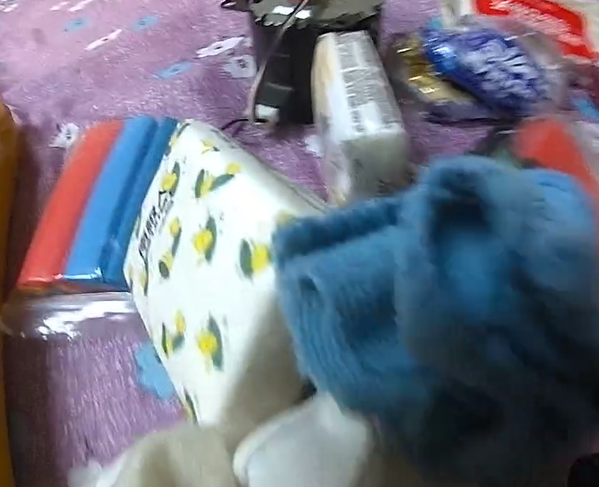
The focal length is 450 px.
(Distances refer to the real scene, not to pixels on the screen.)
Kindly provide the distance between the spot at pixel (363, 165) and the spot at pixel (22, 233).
~159 mm
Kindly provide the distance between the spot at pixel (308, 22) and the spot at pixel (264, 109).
~42 mm
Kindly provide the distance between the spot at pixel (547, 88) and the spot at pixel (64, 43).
~343 mm
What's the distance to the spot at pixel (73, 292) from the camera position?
~149 mm
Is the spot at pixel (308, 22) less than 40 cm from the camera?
yes
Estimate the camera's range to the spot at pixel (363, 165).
~122 mm
